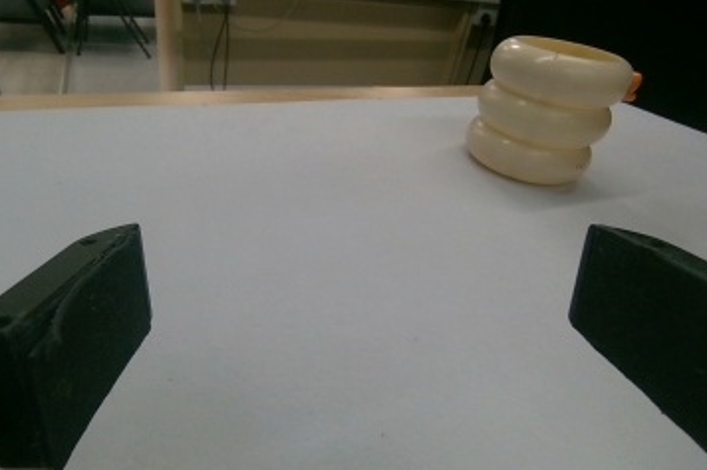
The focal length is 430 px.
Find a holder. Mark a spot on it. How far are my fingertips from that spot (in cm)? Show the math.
Where the fingertips would meet: at (352, 239), depth ~ 11.2 cm
Holder: at (549, 108), depth ~ 32.1 cm
Forward = object depth - fingertip depth = 32.1 - 11.2 = 20.9 cm
Right of the fingertips ~ 16.6 cm
Down from the fingertips ~ -9.5 cm
Distance = sqrt(forward**2 + right**2 + down**2) = sqrt(20.9**2 + 16.6**2 + (-9.5)**2) = 28.3 cm
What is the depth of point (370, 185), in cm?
32.2
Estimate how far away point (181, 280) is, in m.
0.21
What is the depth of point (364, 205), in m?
0.30
